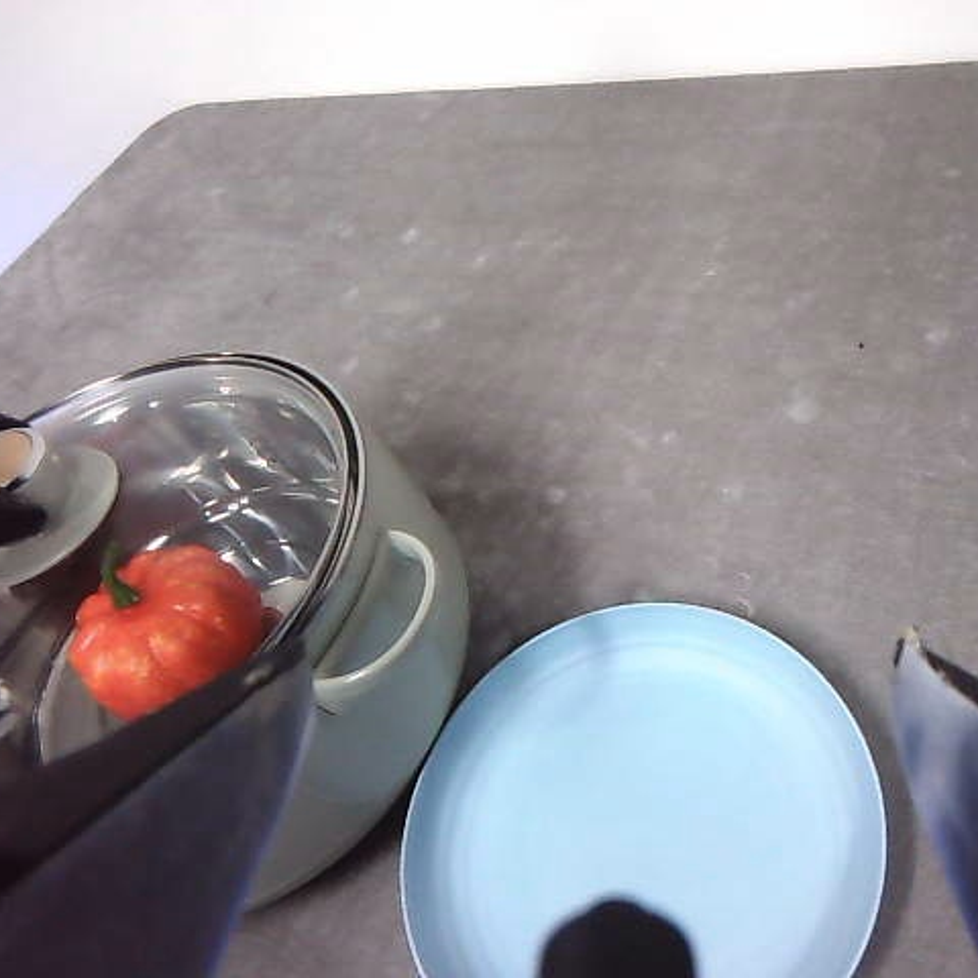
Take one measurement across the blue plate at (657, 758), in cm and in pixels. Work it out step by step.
True size ≈ 20.1 cm
Edges: (414, 790), (879, 790)
Size in pixels = 879 - 414 = 465 px
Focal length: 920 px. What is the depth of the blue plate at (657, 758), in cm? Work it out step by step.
Distance = focal length × true size / size in pixels = 920 × 20.1 / 465 = 39.8 cm
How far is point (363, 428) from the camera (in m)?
0.41
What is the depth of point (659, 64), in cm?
76.6
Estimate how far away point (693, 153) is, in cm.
69.0
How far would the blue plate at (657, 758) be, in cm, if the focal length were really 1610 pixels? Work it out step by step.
Distance = focal length × true size / size in pixels = 1610 × 20.1 / 465 = 69.6 cm
